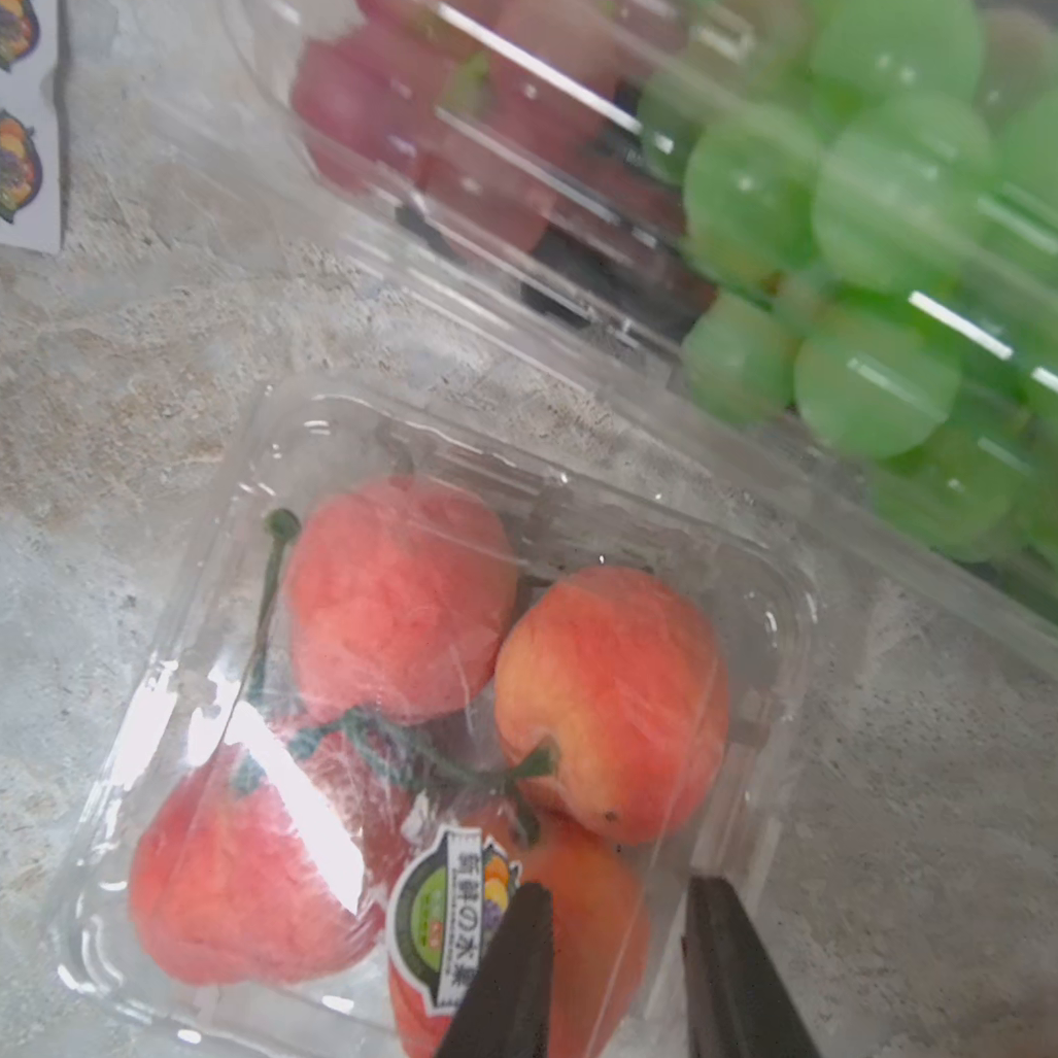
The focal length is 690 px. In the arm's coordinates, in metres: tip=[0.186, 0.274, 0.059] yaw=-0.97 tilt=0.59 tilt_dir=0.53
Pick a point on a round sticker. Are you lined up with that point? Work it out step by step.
Round sticker: pixel (452, 903)
Spot straight below the gripper: (615, 852)
Gap right in the image ≈ -0.026 m
Gap up in the image ≈ -0.004 m
Image right, in the arm's axes = (cos(yaw), sin(yaw)) = (cos(-0.97), sin(-0.97)) = (0.565, -0.825)
Image up, in the arm's axes = (-sin(yaw), cos(yaw)) = (0.825, 0.565)
Move = gap right · image right + gap up · image up = -0.026 · (0.565, -0.825) + (-0.004) · (0.825, 0.565) = (-0.018, 0.019) m
New position = tip + move = (0.186, 0.274) + (-0.018, 0.019) = (0.168, 0.293) m
Distance to move = √((-0.018)² + 0.019²) = 0.026 m
Lined up (within 0.02 m)? 0.026 ≥ 0.02, so no
